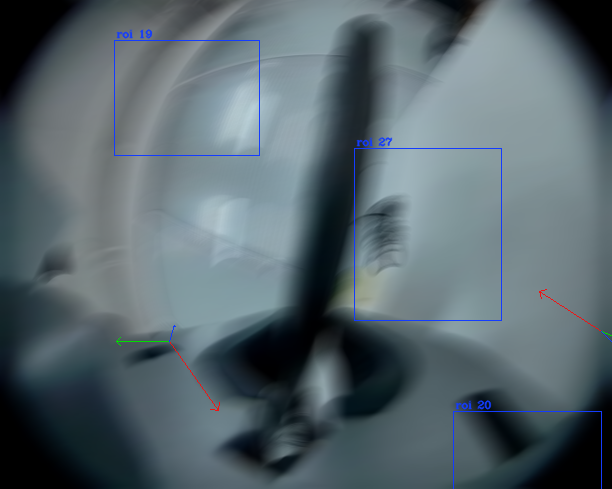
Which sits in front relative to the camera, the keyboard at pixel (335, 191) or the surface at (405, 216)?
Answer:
keyboard at pixel (335, 191)
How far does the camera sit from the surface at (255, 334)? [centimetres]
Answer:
6.3
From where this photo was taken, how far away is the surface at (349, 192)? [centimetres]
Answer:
6.4
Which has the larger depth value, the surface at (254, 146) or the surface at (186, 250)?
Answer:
surface at (186, 250)
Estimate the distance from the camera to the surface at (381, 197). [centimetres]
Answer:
51.4
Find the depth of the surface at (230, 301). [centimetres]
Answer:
70.6
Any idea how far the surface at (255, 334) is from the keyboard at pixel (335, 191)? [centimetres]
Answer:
8.0
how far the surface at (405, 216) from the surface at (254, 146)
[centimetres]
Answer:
64.9
